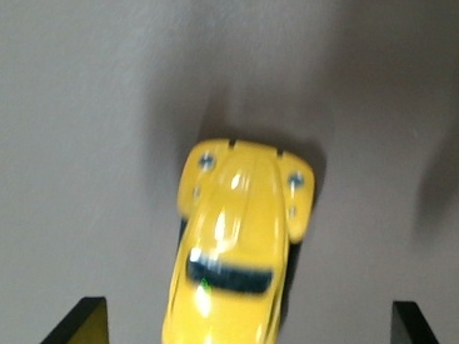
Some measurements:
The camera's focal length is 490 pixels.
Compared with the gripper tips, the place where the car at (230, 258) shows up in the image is higher.
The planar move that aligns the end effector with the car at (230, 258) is 0.3in left and 0.8in up.
